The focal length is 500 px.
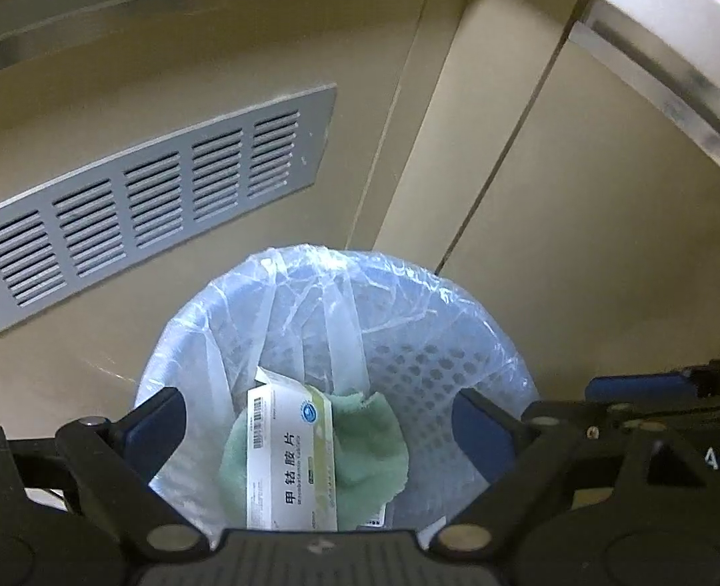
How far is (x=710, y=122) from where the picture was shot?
207 millimetres

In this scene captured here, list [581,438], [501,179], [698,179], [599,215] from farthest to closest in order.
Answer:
[501,179]
[599,215]
[698,179]
[581,438]

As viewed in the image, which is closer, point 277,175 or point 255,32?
point 255,32

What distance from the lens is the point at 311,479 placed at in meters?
0.351

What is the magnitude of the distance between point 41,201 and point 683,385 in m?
0.292

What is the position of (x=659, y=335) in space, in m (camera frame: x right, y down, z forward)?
(0.201, 0.030, 0.289)

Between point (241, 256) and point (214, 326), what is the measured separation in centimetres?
6.5

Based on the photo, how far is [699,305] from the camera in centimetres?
25.7

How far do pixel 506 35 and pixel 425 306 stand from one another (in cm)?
19.0

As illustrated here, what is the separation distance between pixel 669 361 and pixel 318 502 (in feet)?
0.883

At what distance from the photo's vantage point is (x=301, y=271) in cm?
31.9

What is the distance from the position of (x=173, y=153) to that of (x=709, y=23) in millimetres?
269

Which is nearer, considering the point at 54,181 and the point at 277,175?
the point at 54,181

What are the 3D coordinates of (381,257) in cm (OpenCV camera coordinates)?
(1.4, -2.3, 33.2)

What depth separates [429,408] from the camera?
384 mm

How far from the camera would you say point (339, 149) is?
0.324m

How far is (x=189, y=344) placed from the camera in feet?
0.911

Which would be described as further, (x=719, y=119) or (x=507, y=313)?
(x=507, y=313)

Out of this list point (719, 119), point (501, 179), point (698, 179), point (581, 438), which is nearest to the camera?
point (581, 438)

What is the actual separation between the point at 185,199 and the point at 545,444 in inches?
8.90

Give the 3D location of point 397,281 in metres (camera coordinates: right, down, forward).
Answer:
(0.025, -0.007, 0.335)

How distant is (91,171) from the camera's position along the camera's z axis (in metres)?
0.195

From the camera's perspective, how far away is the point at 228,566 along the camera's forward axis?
0.055m
